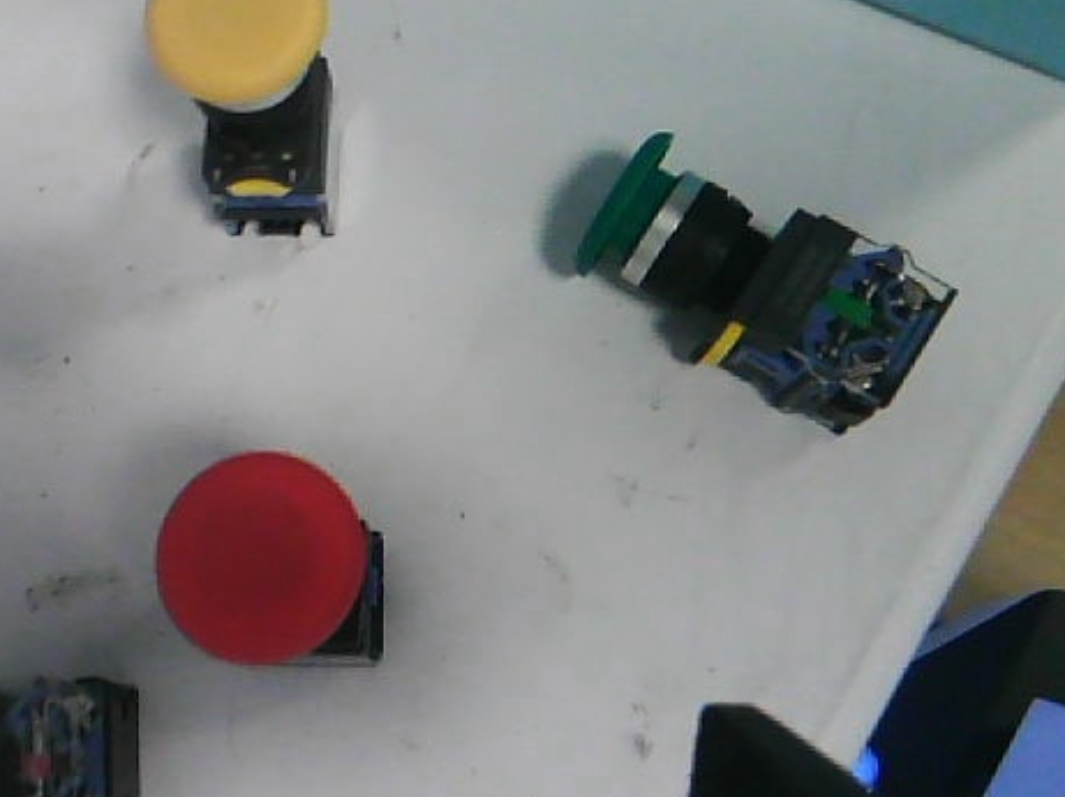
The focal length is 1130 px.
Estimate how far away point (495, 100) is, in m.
0.30
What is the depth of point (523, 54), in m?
0.30
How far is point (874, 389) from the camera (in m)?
0.25
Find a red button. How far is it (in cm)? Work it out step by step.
Pixel: (264, 546)
Edges: (158, 557), (366, 557)
Size in the image = 366 - 158 = 208 px
Physical size ≈ 3.7 cm
Depth = focal length · physical size / size in the image = 1130 · 3.7 / 208 = 20.1 cm
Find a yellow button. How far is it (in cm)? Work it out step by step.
Pixel: (239, 12)
Edges: (146, 25), (326, 25)
Size in the image = 326 - 146 = 180 px
Physical size ≈ 3.6 cm
Depth = focal length · physical size / size in the image = 1130 · 3.6 / 180 = 22.6 cm
